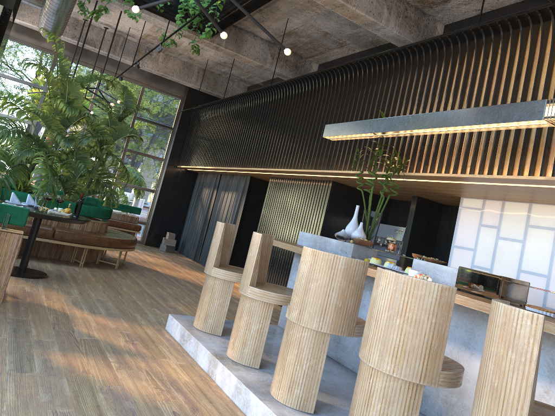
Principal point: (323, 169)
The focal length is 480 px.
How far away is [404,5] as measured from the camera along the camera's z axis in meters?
6.34

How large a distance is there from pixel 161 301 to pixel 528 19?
16.4 ft

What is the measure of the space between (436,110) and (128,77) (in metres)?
8.83

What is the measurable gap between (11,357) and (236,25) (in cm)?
661

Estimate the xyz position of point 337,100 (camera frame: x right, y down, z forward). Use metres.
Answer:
(0.20, -0.96, 6.66)

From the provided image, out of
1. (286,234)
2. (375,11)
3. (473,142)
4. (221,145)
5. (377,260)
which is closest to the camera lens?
(377,260)

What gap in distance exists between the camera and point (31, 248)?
558cm

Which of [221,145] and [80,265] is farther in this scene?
[221,145]

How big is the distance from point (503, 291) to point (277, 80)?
8.53 m

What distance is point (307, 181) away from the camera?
774 cm

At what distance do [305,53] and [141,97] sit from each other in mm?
4870

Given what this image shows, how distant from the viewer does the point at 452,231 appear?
664 centimetres

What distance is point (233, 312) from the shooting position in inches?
243

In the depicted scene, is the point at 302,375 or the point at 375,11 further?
the point at 375,11

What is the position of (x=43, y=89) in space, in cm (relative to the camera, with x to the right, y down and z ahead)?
(-615, -175, 1056)

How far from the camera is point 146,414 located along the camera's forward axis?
2.75m

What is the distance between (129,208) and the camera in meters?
11.4

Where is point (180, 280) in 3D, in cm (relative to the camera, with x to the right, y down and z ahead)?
(-228, 177, 768)

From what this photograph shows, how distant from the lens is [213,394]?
10.7 ft

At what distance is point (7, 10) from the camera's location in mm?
6675

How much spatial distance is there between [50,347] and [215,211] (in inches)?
279

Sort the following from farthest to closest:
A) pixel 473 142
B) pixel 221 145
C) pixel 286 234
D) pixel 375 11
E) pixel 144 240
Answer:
pixel 144 240 > pixel 221 145 > pixel 286 234 > pixel 375 11 > pixel 473 142

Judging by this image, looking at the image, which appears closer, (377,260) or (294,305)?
(294,305)
